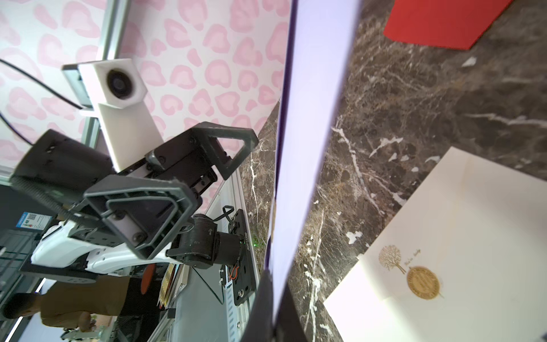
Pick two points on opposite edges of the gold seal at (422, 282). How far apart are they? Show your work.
Physical size ≈ 2.5 cm
Edge pixels: (414, 294), (431, 271)
Size in the image = sqrt((431 - 414)^2 + (294 - 271)^2) = 29 px
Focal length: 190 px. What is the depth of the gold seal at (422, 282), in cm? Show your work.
Distance from the camera = focal length * physical size / size in the image = 190 * 2.5 / 29 = 16.4 cm
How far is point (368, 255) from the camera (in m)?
0.222
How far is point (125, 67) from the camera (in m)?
0.149
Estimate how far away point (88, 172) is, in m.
0.185
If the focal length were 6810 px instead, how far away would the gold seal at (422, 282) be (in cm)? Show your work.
Distance from the camera = focal length * physical size / size in the image = 6810 * 2.5 / 29 = 587.1 cm
